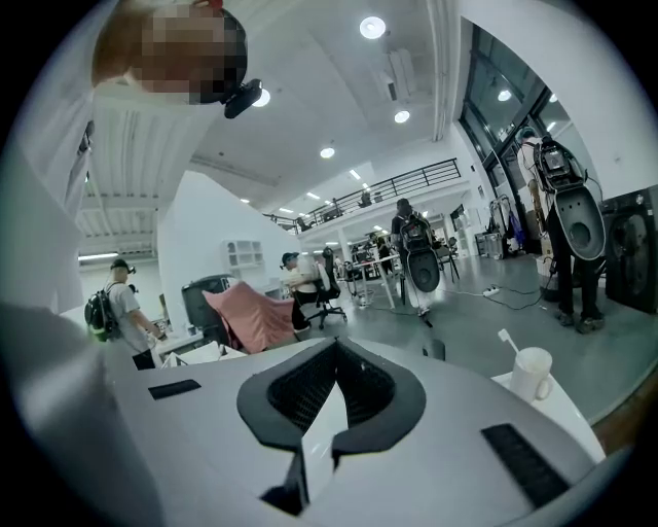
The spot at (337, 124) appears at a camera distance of 164.4 in.
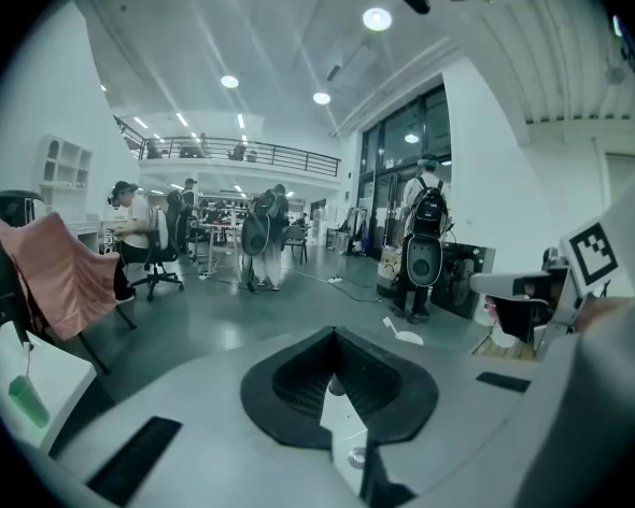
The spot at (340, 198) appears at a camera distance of 224.5 in.
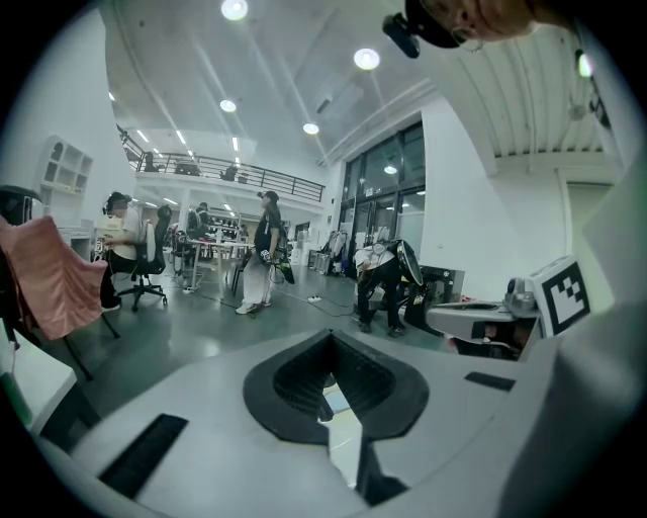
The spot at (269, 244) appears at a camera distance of 66.8 in.
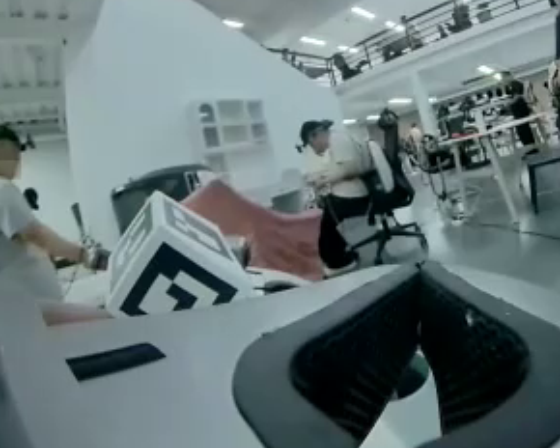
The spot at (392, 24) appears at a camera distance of 223.2 in.
